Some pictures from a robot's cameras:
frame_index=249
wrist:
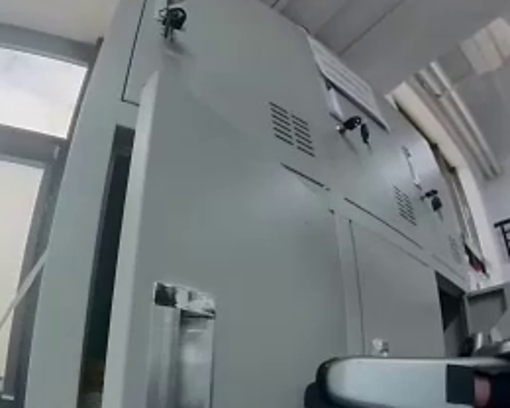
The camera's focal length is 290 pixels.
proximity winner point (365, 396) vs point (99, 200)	point (365, 396)
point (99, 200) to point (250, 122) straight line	21.2 centimeters
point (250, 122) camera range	35.6 centimeters
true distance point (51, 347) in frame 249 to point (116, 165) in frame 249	14.6 centimeters
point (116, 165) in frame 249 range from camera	21.9 centimeters
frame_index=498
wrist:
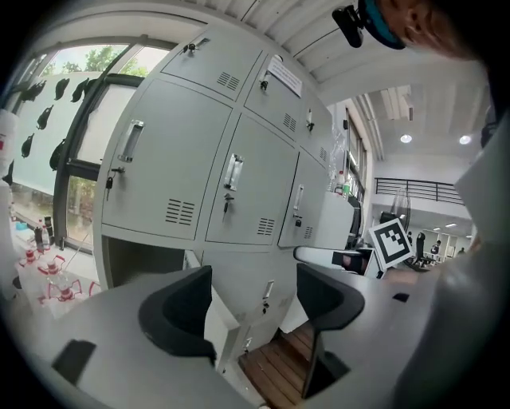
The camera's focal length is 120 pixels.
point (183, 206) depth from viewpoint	28.9 centimeters
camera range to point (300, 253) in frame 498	18.0 centimeters
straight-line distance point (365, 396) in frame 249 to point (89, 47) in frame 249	166.3 centimeters
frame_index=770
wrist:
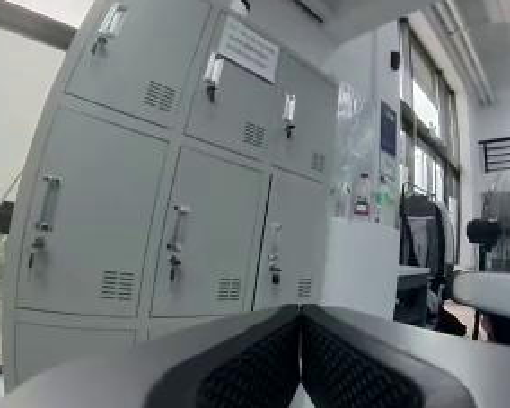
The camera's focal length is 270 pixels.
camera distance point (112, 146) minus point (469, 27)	-258.0 centimeters
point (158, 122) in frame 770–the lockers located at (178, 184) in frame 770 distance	15.7 centimeters
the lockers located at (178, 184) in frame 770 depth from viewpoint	66.9 centimeters
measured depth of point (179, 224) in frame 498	28.7 centimeters
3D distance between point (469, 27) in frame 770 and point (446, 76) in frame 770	111.4 centimeters
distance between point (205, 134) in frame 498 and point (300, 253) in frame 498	36.3 centimeters
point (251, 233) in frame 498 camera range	41.3 centimeters
